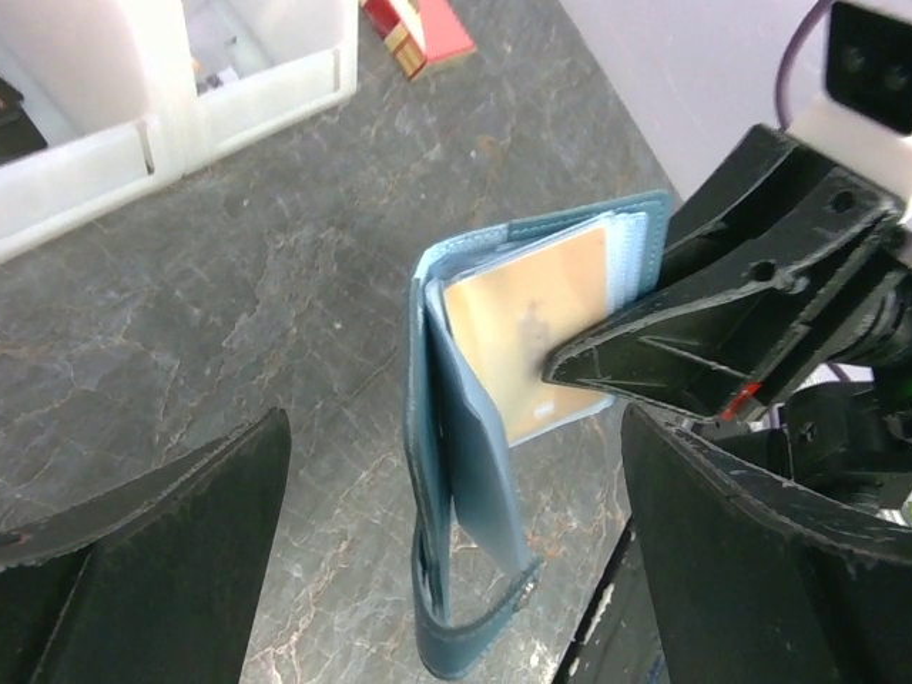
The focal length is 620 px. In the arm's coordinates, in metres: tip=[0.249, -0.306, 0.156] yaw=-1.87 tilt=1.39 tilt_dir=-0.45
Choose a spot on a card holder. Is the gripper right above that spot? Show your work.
Card holder: at (453, 433)
Going straight down, the gripper lands at: (453, 420)
Offset right in the image ~ 0.003 m
Offset up in the image ~ -0.001 m
Image right, in the arm's axes = (cos(yaw), sin(yaw)) = (cos(-1.87), sin(-1.87)) = (-0.295, -0.956)
Image up, in the arm's axes = (-sin(yaw), cos(yaw)) = (0.956, -0.295)
Move = offset right * image right + offset up * image up = 0.003 * (-0.295, -0.956) + (-0.001) * (0.956, -0.295) = (-0.002, -0.003) m
New position = tip + move = (0.249, -0.306) + (-0.002, -0.003) = (0.247, -0.309) m
Length of the move = sqrt((-0.002)**2 + (-0.003)**2) = 0.004 m
Lined up (within 0.02 m)? 0.004 < 0.02, so yes
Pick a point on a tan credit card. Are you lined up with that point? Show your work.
Tan credit card: at (529, 302)
Going straight down, the gripper lands at: (453, 420)
Offset right in the image ~ 0.034 m
Offset up in the image ~ 0.047 m
Image right, in the arm's axes = (cos(yaw), sin(yaw)) = (cos(-1.87), sin(-1.87)) = (-0.295, -0.956)
Image up, in the arm's axes = (-sin(yaw), cos(yaw)) = (0.956, -0.295)
Move = offset right * image right + offset up * image up = 0.034 * (-0.295, -0.956) + 0.047 * (0.956, -0.295) = (0.035, -0.046) m
New position = tip + move = (0.249, -0.306) + (0.035, -0.046) = (0.284, -0.352) m
Length of the move = sqrt(0.035**2 + (-0.046)**2) = 0.058 m
Lined up (within 0.02 m)? 0.058 >= 0.02, so no
